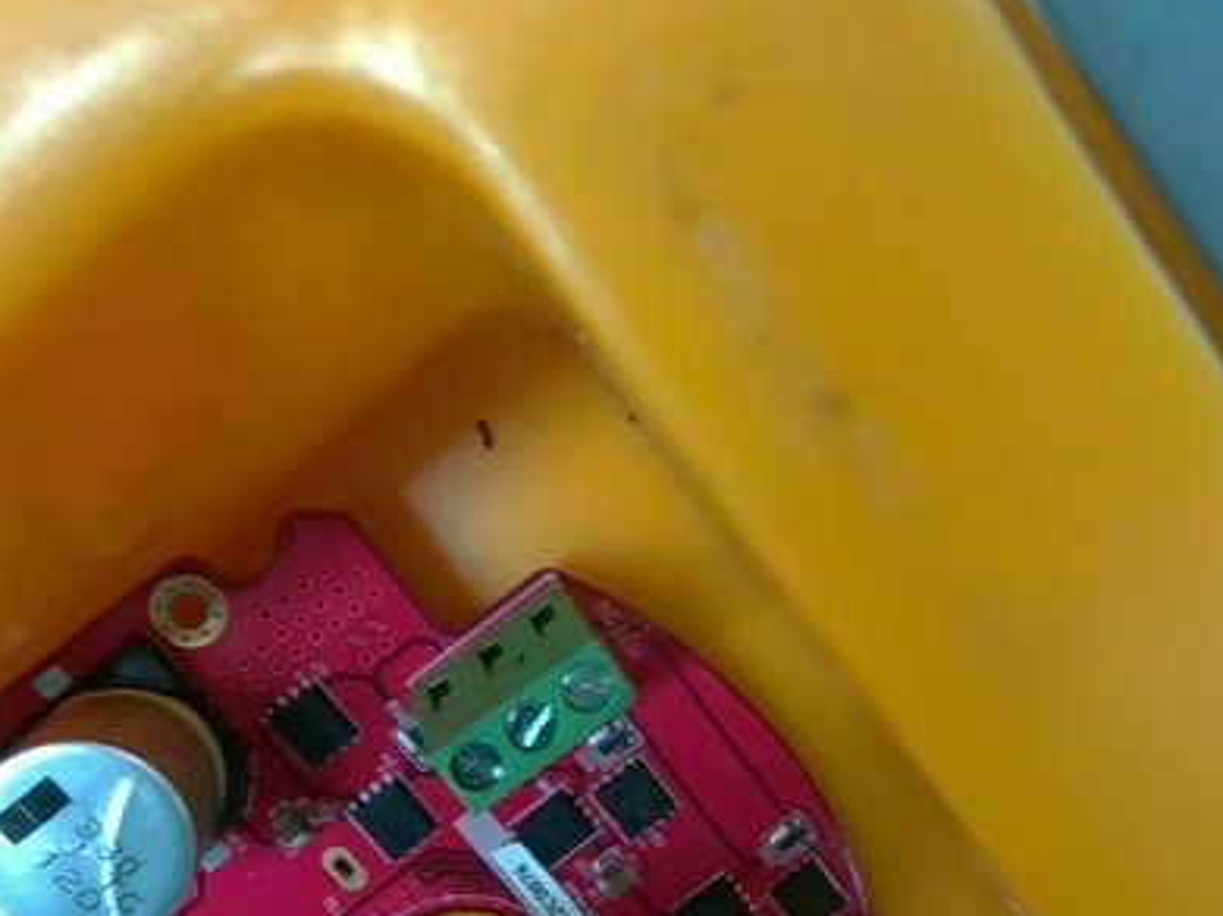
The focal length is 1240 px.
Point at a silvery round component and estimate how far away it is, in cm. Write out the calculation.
Location: (98, 823)
Edges: (22, 745), (179, 903)
Size in pixels = sqrt((179 - 22)**2 + (903 - 745)**2) = 223 px
True size ~ 1.6 cm
Distance = focal length * true size / size in pixels = 1240 * 1.6 / 223 = 8.9 cm
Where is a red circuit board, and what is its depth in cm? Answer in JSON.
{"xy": [258, 908], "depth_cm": 10.8}
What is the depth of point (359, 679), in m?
0.10
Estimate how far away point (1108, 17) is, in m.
0.10
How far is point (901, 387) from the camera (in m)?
0.04
